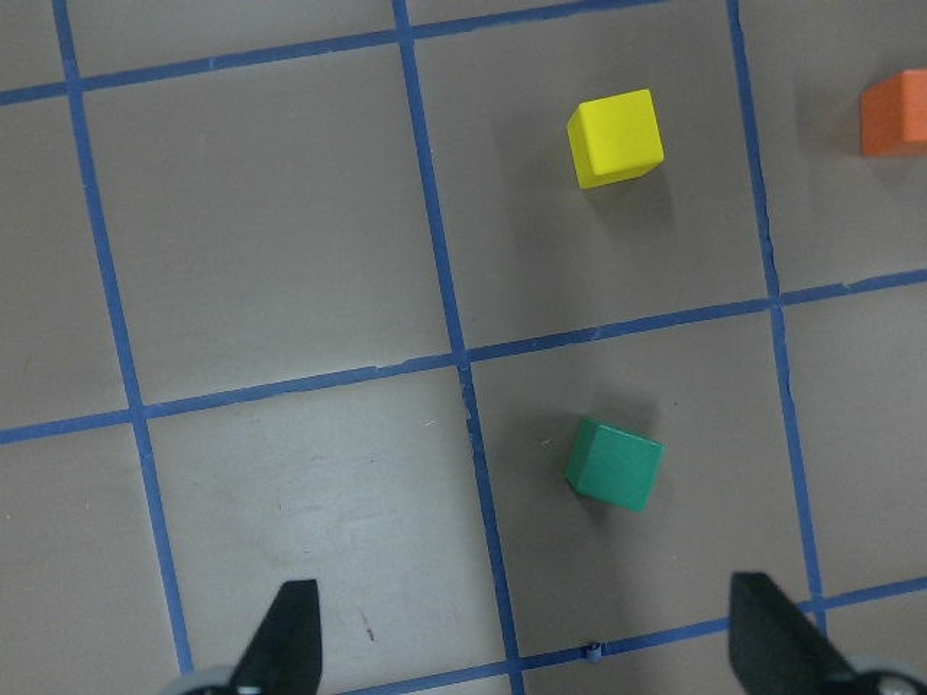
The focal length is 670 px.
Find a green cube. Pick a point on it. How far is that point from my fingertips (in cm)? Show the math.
Where the fingertips would meet: pixel (519, 591), depth ≈ 16.0 cm
Green cube: pixel (613, 466), depth ≈ 45.2 cm
Forward = object depth - fingertip depth = 45.2 - 16.0 = 29.2 cm
Right of the fingertips ≈ 8.6 cm
Down from the fingertips ≈ 2.1 cm
Distance = √(forward² + right² + down²) = √(29.2² + 8.6² + 2.1²) = 30.5 cm
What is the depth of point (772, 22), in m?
0.498
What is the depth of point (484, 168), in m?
0.492
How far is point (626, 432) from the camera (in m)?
0.454
